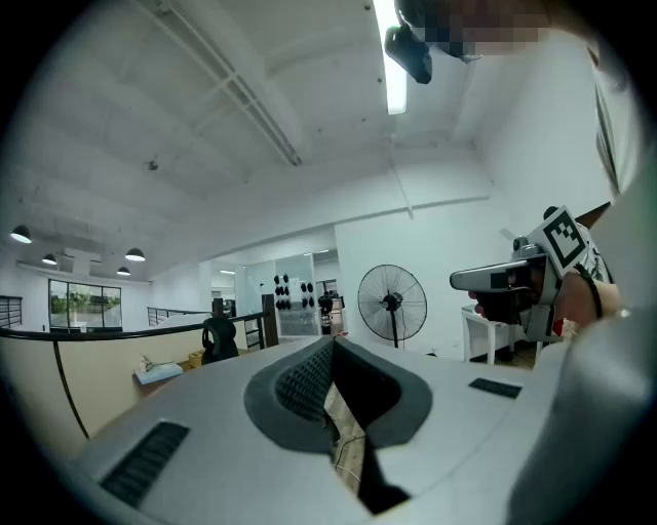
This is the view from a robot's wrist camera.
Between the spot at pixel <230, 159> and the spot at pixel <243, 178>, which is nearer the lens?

The spot at pixel <230, 159>

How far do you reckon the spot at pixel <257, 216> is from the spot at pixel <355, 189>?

173 cm

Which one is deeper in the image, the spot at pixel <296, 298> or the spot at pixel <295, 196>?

The spot at pixel <296, 298>

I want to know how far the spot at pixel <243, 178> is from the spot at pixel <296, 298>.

331 cm

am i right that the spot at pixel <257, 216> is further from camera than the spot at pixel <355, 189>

Yes

